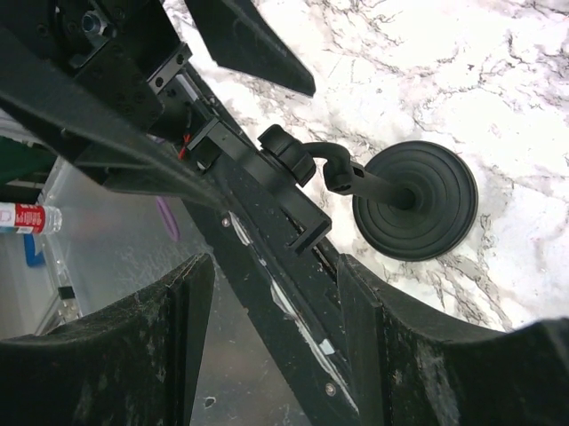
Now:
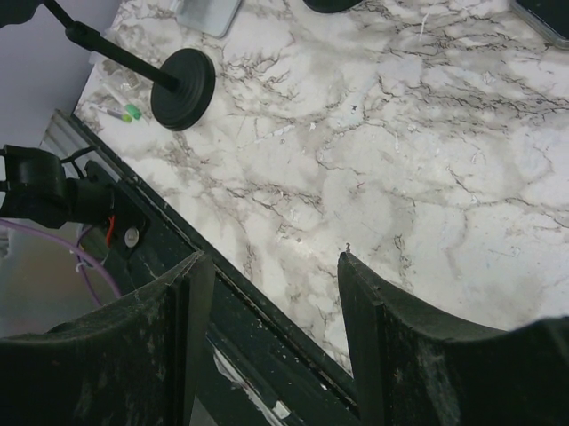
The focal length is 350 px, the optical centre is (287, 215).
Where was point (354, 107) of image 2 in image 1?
[470, 67]
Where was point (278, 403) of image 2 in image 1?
[325, 341]
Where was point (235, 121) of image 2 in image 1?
[330, 58]
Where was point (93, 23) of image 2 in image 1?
out of view
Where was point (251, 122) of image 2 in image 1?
[347, 62]
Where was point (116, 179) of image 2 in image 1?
[194, 98]
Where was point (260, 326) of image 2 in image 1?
[320, 269]
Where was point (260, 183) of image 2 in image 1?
[346, 130]
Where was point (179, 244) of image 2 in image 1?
[250, 175]
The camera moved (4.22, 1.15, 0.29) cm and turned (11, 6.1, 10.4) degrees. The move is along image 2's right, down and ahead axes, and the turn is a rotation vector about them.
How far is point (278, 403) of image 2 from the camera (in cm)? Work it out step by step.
In image 1: (325, 341)
Lens distortion: small
With the camera's turn undone = (325, 341) rotated by (-11, -6.1, -10.4) degrees = (320, 415)
Shift in x = 320 − 278 = 42 px
Pixels from centre = 320 − 287 = 33 px
Depth = (focal length × move right − pixels from centre × move ahead) ÷ shift = (350 × 4.22 − 33 × 0.29) ÷ 42 = (1477 − 9.57) ÷ 42 = 1467.43 ÷ 42 = 34.9 cm
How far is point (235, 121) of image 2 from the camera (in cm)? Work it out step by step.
In image 1: (330, 58)
Lens distortion: small
With the camera's turn undone = (330, 58) rotated by (-11, -6.1, -10.4) degrees = (270, 132)
Shift in x = 270 − 235 = 35 px
Pixels from centre = 270 − 287 = -17 px
Depth = (focal length × move right − pixels from centre × move ahead) ÷ shift = (350 × 4.22 − (-17) × 0.29) ÷ 35 = (1477 − (-4.93)) ÷ 35 = 1481.93 ÷ 35 = 42.3 cm
